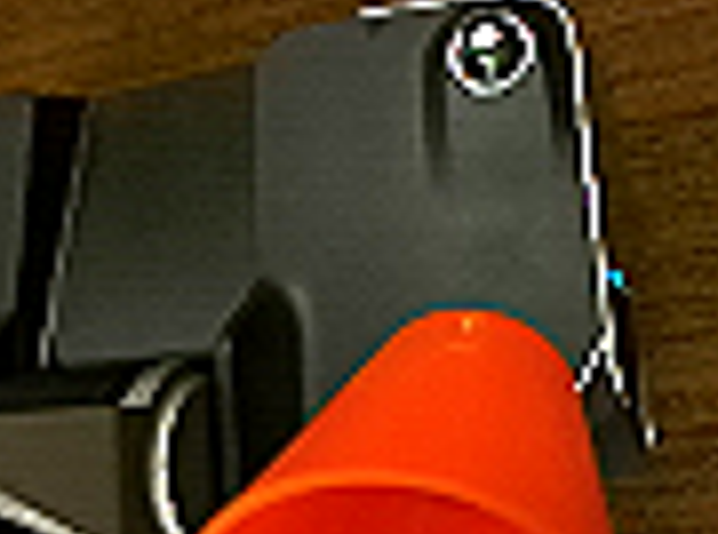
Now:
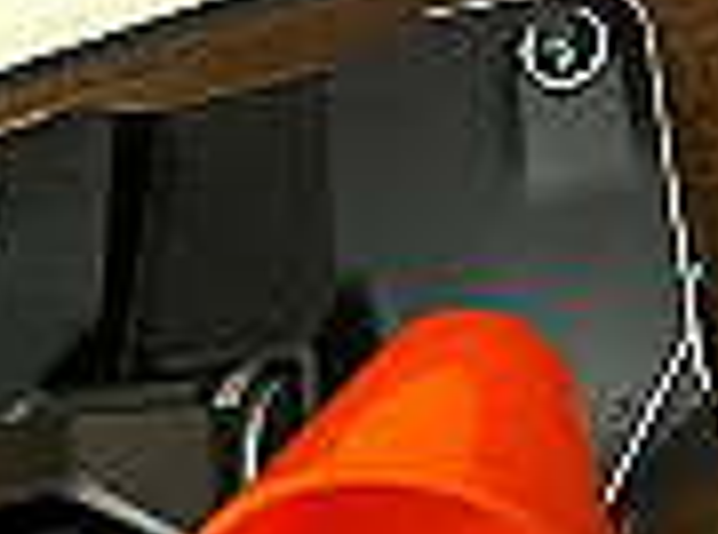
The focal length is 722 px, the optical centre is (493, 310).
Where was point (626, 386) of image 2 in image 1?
hidden
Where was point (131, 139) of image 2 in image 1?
[53, 125]
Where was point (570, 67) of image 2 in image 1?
[496, 75]
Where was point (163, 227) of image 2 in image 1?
[84, 219]
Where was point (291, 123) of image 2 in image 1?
[219, 118]
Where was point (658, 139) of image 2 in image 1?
[578, 150]
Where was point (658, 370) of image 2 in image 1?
[573, 377]
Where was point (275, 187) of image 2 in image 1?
[201, 182]
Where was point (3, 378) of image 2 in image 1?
out of view
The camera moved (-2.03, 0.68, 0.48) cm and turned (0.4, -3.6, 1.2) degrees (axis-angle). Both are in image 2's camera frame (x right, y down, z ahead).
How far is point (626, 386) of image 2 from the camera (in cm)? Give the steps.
Match in image 1: hidden, so can't triangulate
Estimated depth ≈ 41.9 cm
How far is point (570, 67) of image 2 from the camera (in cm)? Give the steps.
Match in image 1: (496, 75)
Lens distortion: small
Without the rotation = (496, 75) rotated by (-0.4, 3.6, -1.2) degrees = (537, 80)
Disparity in x = 537 − 570 = -33 px
Pixels from centre = 537 − 493 = 44 px
Depth = (focal length × move right − pixels from centre × move ahead) ÷ disparity = (722 × (-2.03) − 44 × 0.48) ÷ (-33) = (-1465.66 − 21.12) ÷ (-33) = -1486.78 ÷ (-33) = 45.1 cm
